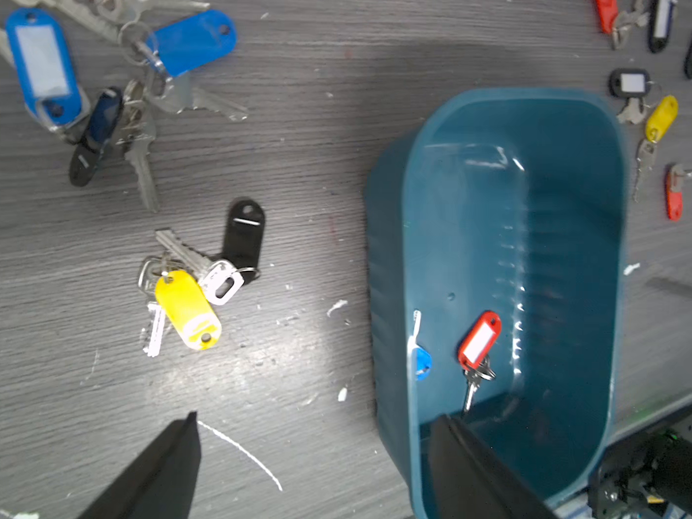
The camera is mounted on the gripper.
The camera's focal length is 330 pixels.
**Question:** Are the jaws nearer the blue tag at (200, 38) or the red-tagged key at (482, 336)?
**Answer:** blue tag

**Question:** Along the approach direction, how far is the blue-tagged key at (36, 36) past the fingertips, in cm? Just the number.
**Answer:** 11.6

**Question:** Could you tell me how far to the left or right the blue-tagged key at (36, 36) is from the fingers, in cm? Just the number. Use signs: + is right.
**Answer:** -12.5

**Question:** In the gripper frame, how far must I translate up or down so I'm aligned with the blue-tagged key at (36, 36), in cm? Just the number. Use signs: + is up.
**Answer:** 10.3

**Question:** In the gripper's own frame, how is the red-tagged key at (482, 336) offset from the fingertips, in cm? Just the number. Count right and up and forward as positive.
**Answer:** 13.7, -8.2, 14.1

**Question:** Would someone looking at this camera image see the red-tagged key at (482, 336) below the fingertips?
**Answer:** no

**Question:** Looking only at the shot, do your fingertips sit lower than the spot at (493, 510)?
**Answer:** no

